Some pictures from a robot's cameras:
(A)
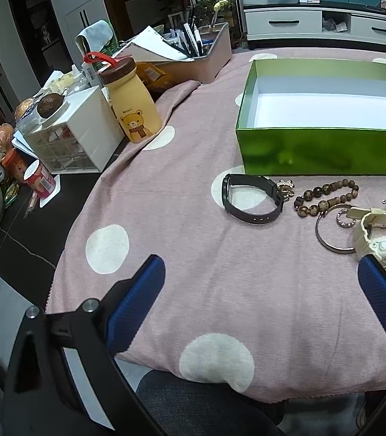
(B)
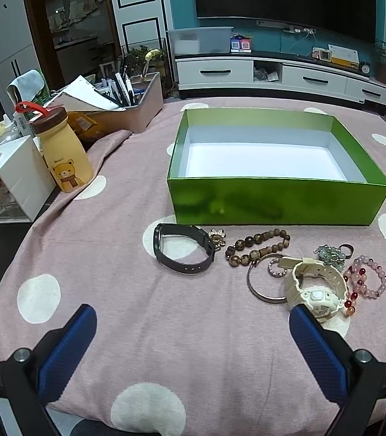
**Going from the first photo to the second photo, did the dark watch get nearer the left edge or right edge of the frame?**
Left edge.

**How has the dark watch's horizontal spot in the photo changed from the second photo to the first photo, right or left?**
Right.

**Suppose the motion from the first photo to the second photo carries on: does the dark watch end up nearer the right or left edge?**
Left.

